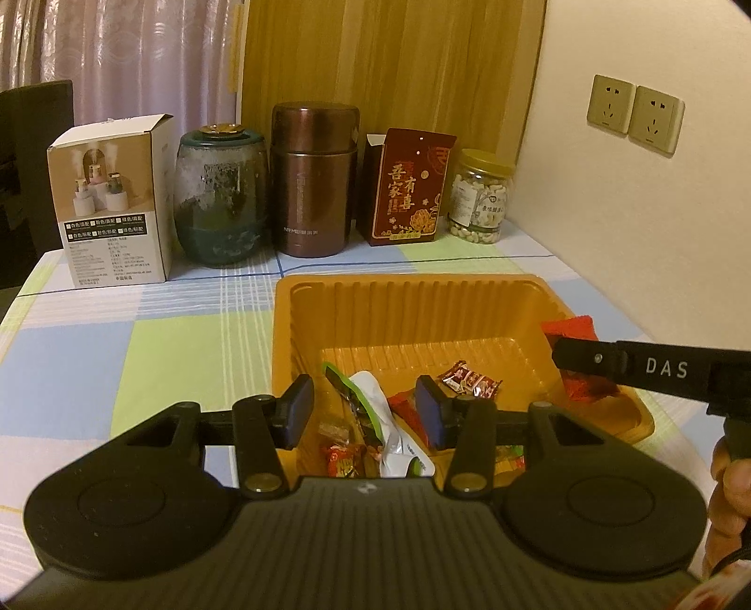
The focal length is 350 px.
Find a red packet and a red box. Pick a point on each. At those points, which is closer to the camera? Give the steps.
Red packet: pixel (570, 329), depth ≈ 19.5 cm
Red box: pixel (409, 188), depth ≈ 45.6 cm
Depths: 19.5 < 45.6
Answer: red packet
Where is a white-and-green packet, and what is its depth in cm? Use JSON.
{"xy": [383, 418], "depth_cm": 23.4}
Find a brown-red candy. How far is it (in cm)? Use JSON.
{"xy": [470, 379], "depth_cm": 28.4}
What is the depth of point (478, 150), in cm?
53.6
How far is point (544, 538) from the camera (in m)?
0.041
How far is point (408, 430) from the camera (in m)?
0.239
